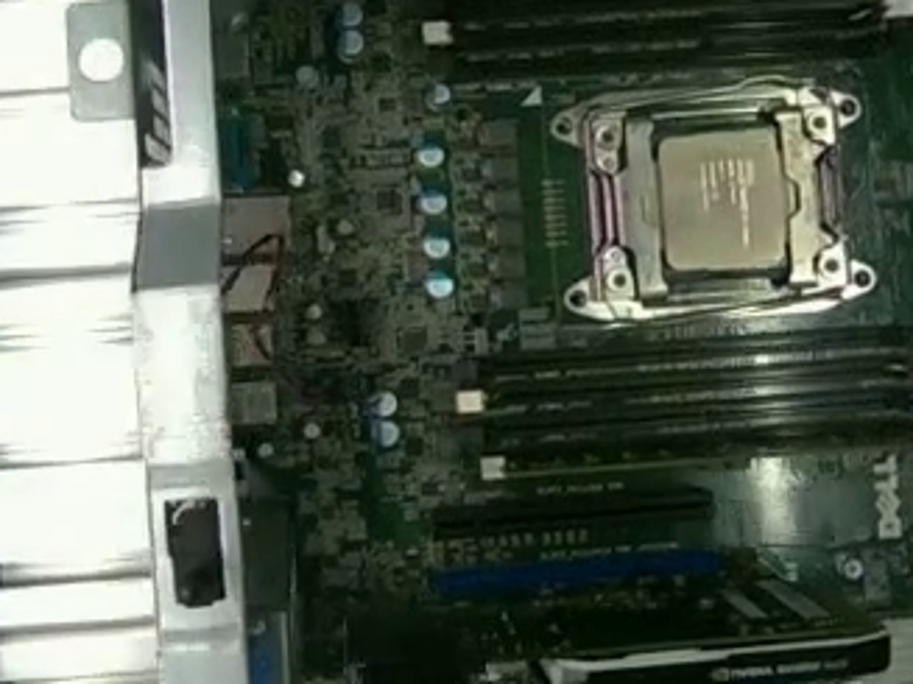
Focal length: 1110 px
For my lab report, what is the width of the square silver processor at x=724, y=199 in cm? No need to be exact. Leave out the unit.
4
